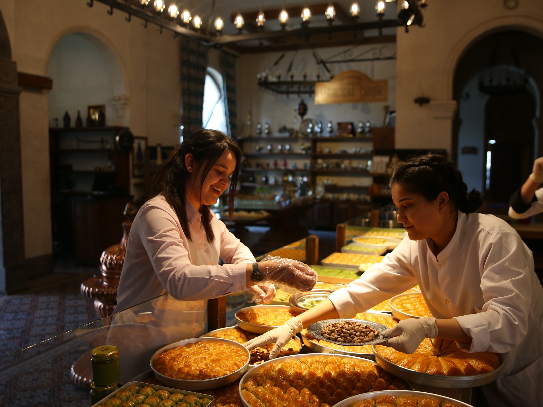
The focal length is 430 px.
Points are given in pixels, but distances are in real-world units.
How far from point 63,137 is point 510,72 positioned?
1093 cm

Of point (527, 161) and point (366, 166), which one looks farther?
point (527, 161)

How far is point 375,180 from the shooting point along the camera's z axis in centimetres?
793

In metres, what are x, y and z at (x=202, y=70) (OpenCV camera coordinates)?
(-1.58, -3.06, 9.95)

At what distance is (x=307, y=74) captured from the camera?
1156 centimetres

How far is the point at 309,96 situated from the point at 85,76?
5.57 metres

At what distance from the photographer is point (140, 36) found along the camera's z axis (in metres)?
8.36

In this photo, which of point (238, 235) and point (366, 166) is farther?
point (366, 166)

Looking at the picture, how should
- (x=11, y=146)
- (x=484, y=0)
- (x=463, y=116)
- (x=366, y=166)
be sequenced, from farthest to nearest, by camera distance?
(x=463, y=116), (x=366, y=166), (x=484, y=0), (x=11, y=146)

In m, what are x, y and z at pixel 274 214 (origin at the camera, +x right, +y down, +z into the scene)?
(0.05, 0.17, 6.63)

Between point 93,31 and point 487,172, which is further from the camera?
point 487,172

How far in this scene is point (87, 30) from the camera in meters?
7.18

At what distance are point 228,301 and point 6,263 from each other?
12.2 ft

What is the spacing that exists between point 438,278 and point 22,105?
20.5 feet

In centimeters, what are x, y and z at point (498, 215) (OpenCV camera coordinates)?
(399, 22, 743)

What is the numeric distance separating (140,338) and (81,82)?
7933 mm

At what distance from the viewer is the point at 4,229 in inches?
219

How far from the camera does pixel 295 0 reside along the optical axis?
823 centimetres

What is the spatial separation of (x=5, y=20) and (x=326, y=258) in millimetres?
5048

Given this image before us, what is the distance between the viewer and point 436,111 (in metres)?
7.09

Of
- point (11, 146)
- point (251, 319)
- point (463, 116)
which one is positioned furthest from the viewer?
point (463, 116)

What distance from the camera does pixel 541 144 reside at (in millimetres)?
9576

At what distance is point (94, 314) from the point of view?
4.79m
